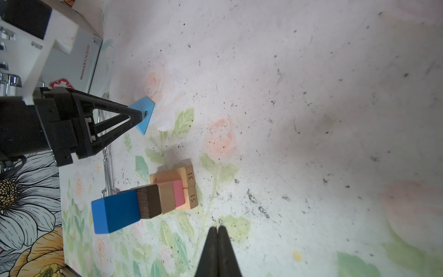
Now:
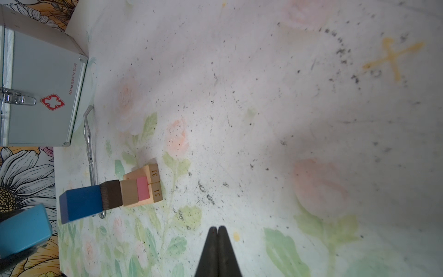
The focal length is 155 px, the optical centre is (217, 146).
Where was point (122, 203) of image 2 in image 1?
[161, 211]
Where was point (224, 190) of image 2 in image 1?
[283, 203]
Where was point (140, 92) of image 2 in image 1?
[172, 84]
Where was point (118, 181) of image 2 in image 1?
[156, 186]
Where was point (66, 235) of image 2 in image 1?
[73, 228]
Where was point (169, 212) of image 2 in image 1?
[206, 219]
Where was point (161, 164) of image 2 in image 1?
[198, 166]
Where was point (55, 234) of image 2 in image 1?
[59, 225]
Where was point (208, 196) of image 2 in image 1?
[260, 208]
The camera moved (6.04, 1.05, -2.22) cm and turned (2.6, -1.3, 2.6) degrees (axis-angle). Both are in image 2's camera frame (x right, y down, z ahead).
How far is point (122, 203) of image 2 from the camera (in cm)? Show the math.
Match in image 1: (161, 211)
Lens distortion: small, but non-square pixels can throw off triangulation
Estimated depth ≈ 18.4 cm
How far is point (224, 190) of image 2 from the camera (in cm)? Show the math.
Match in image 1: (283, 203)
Lens distortion: small
With the camera's turn undone = (283, 203) rotated by (-2.6, 1.3, -2.6) degrees = (291, 209)
Parallax in x = 291 - 224 = 67 px
Pixels from centre = 291 - 217 = 74 px
Depth = (focal length × move right - pixels from centre × move ahead) / parallax = (155 × 6.04 - 74 × (-2.22)) / 67 = (936.2 - (-164.28)) / 67 = 1100.48 / 67 = 16.4 cm
